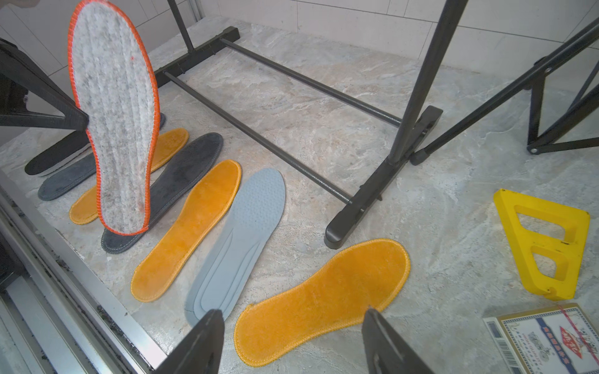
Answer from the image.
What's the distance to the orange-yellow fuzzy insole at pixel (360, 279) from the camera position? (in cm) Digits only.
26.8
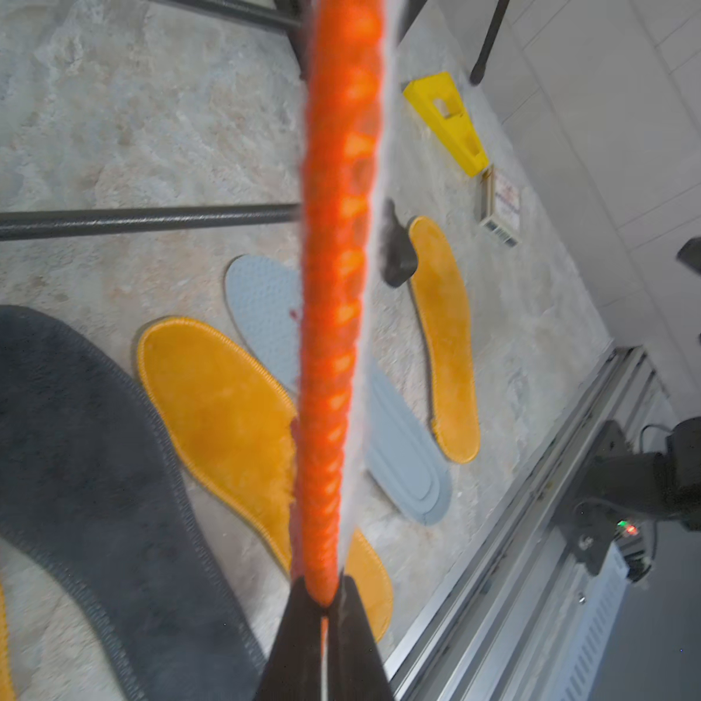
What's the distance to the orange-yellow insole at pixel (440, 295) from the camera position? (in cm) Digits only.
39.3
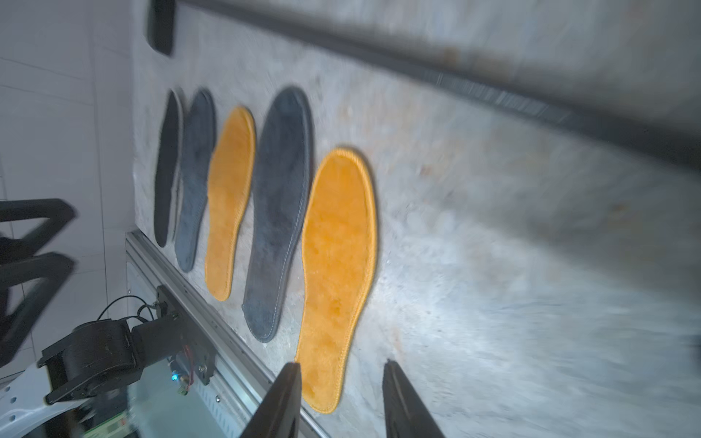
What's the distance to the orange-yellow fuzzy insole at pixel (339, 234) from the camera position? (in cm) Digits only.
21.2
